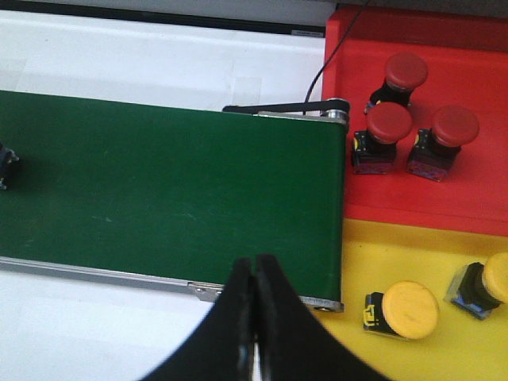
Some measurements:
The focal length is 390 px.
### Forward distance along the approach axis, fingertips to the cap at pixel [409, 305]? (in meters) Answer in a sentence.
Measured along the approach axis, the fingertips are short of the cap at pixel [409, 305] by 0.124 m.

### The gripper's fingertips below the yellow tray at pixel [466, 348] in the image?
No.

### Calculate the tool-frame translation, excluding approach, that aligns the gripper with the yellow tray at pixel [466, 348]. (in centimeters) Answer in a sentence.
To line the gripper up with the yellow tray at pixel [466, 348] in its own frame, it should move 17.2 cm to the right and 17.1 cm down.

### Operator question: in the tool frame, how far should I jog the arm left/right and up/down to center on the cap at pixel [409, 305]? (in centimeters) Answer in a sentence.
The alignment correction needed for the cap at pixel [409, 305] in the tool frame is 10.4 cm to the right and 10.1 cm down.

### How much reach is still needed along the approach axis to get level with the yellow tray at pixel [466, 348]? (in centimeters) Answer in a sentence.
Counting only the direction the gripper points, the yellow tray at pixel [466, 348] is ahead of the jaw tips by 15.8 cm.

